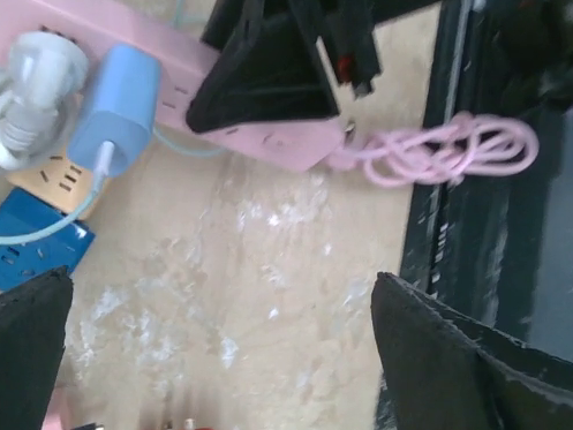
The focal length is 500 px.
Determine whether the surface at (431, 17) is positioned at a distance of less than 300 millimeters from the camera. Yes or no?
no
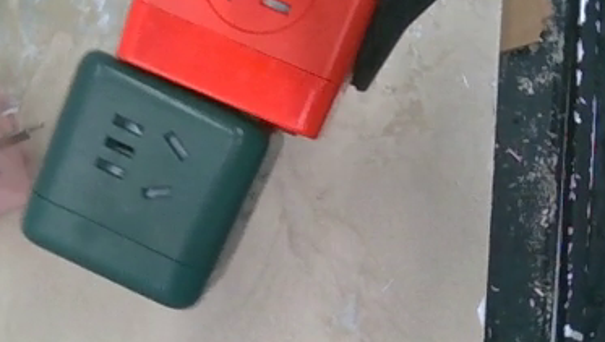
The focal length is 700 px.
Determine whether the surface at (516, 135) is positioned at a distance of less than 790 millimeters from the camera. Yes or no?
yes
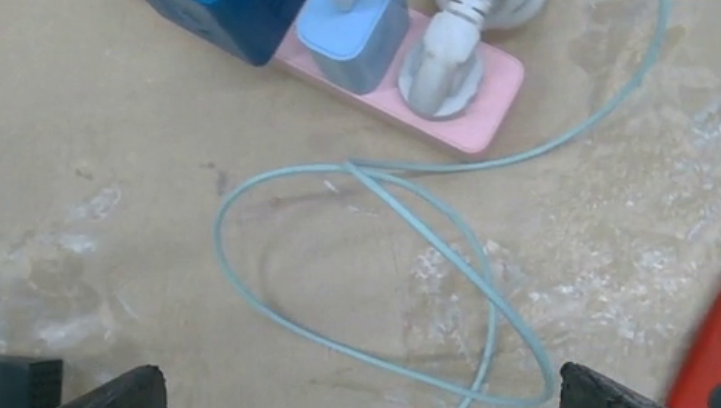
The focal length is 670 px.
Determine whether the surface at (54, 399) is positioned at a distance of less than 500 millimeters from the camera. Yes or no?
yes
